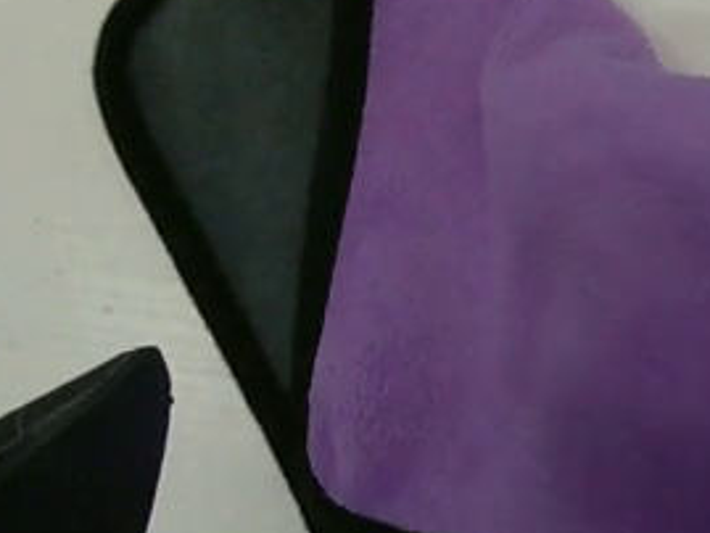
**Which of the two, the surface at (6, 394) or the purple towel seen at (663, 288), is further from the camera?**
That would be the surface at (6, 394).

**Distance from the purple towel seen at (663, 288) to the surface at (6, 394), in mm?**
Around 189 millimeters.

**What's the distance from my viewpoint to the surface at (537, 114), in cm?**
It's 21.8 centimeters away.

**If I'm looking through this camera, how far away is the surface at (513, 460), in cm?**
Close to 21.7 centimeters.

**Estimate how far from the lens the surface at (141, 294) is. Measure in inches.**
11.4 inches, roughly.

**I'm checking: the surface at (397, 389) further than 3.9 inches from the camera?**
Yes

